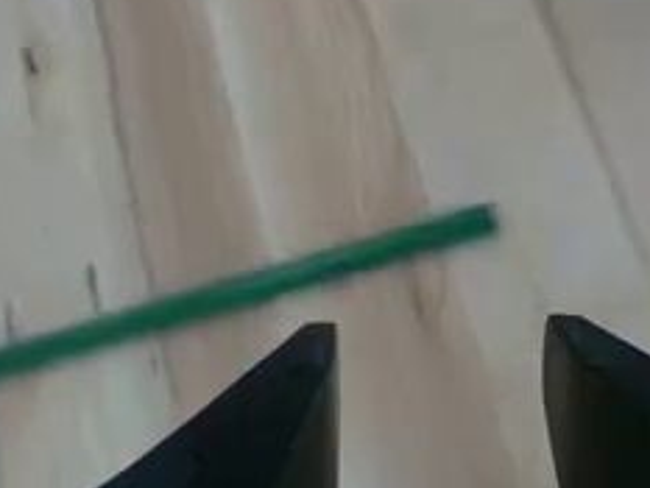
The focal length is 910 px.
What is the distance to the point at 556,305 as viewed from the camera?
0.713 feet

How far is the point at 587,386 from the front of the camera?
88 mm

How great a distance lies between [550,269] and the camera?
22.0 cm

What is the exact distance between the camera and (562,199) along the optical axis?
0.224 meters

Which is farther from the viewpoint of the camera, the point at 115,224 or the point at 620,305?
the point at 115,224

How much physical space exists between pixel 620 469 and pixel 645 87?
0.165 metres

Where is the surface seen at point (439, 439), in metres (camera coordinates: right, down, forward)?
(0.027, 0.046, 0.217)

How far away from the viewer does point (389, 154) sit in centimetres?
24.0

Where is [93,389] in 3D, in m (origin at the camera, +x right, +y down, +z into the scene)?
(-0.061, 0.038, 0.245)

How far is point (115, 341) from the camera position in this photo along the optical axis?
0.247 m

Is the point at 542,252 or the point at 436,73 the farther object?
the point at 436,73

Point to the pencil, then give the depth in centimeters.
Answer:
[205,299], 24.3 centimeters

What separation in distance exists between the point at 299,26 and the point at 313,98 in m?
0.024

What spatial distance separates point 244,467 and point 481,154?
17.4cm

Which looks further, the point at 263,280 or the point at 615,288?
the point at 263,280

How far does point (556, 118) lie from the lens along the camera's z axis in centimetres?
22.9

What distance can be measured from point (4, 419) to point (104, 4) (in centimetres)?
12.7

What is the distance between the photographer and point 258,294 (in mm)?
239
